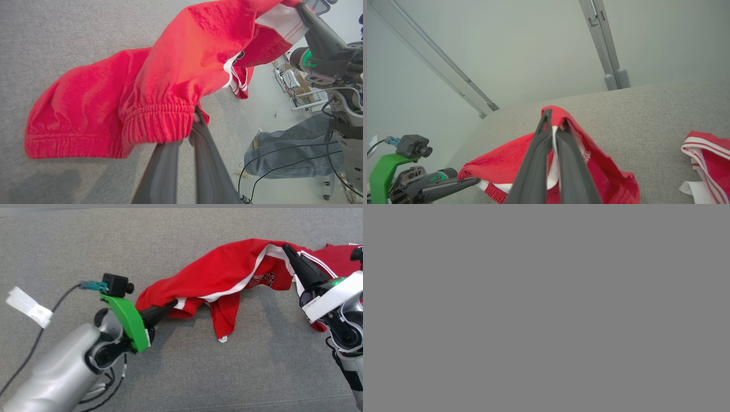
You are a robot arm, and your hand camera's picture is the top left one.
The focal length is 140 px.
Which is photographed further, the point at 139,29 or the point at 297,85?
the point at 297,85

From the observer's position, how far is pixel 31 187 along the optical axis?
9.7cm

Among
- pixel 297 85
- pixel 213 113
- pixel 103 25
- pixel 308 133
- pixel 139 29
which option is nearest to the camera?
pixel 103 25

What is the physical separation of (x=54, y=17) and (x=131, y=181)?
0.669 feet

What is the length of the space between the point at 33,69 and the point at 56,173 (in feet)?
0.315

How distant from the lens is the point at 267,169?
25.13 inches

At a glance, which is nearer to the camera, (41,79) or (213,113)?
(41,79)

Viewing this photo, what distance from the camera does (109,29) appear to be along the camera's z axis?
0.623ft

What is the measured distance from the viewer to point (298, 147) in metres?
0.553

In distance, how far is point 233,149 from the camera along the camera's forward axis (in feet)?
0.997

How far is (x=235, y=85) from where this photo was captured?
1.157ft

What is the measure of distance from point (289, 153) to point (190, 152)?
599 mm

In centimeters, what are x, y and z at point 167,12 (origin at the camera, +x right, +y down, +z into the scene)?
(-3.1, -19.7, 31.5)

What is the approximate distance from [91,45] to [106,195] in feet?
0.545

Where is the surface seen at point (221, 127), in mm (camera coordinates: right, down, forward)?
(86, 62, 290)

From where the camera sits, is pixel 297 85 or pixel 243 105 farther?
pixel 297 85

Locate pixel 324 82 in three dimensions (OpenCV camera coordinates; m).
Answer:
(0.202, -0.021, 0.185)

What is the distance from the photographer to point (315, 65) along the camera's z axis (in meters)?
0.184

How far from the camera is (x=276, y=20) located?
17.2 cm

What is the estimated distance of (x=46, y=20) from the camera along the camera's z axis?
5.58 inches

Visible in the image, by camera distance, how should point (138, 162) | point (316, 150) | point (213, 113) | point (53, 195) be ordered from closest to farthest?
point (53, 195)
point (138, 162)
point (213, 113)
point (316, 150)

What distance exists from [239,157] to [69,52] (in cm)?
36.2
